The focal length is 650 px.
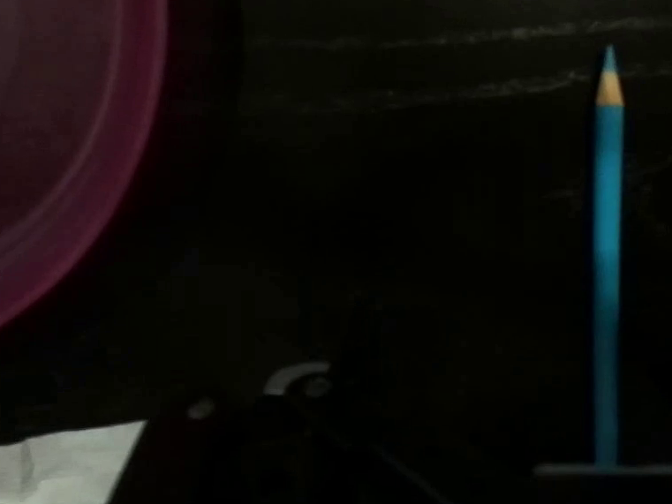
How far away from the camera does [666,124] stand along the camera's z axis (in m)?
0.168

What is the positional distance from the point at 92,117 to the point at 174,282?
46 mm

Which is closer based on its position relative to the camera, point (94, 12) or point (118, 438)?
point (94, 12)

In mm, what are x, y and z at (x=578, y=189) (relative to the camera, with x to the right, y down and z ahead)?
(68, -18, 174)

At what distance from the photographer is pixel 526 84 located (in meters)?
0.166

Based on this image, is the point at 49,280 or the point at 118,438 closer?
the point at 49,280

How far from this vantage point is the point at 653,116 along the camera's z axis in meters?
0.167

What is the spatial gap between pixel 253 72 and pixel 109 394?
99 mm

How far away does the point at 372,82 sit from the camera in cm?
16.7

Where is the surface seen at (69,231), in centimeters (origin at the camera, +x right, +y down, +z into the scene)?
(-6.2, -0.5, 16.5)

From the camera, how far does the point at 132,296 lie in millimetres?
185

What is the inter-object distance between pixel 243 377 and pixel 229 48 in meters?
0.090

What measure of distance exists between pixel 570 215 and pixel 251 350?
0.098m

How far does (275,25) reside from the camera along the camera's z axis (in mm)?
163

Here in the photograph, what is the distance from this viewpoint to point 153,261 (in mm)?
182

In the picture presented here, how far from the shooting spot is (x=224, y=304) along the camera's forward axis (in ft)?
0.609

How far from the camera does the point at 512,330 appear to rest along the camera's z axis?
0.613ft

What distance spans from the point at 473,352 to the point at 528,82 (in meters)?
0.079

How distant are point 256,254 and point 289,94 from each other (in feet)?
0.143

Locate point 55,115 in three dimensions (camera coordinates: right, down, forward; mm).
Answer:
(-66, -33, 167)

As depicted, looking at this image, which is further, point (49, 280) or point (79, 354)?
point (79, 354)
